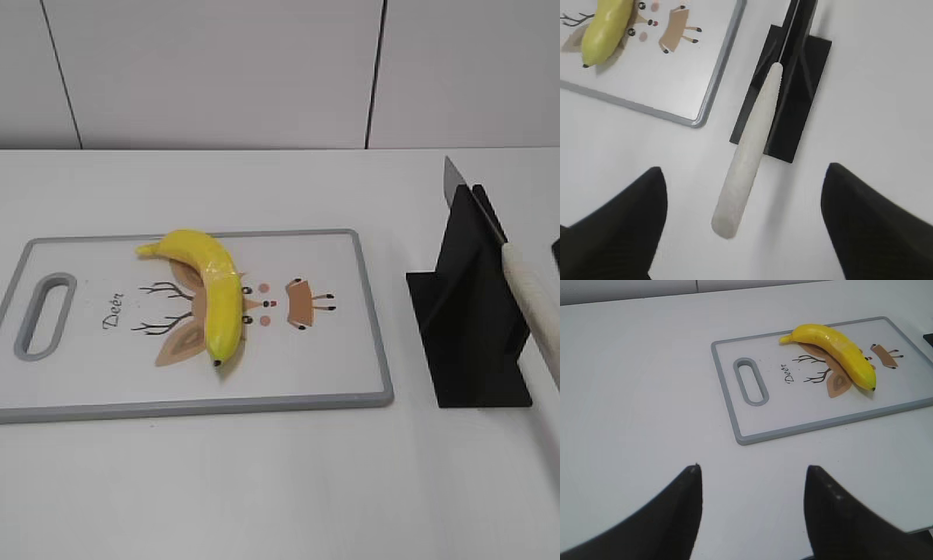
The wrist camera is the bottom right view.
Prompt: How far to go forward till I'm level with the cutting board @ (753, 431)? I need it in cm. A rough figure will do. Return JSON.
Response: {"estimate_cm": 27}

